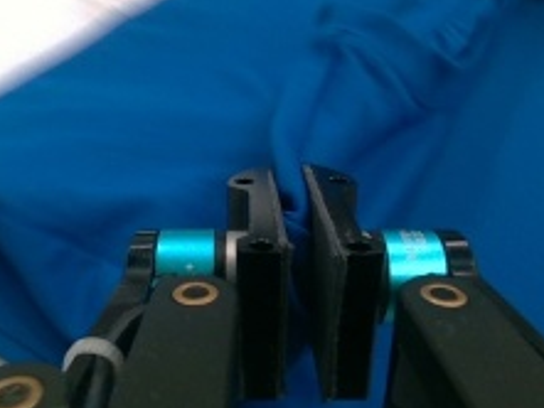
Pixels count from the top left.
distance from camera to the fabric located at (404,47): 8.7 inches
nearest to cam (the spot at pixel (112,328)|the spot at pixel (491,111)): The spot at pixel (112,328)
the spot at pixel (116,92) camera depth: 7.1 inches
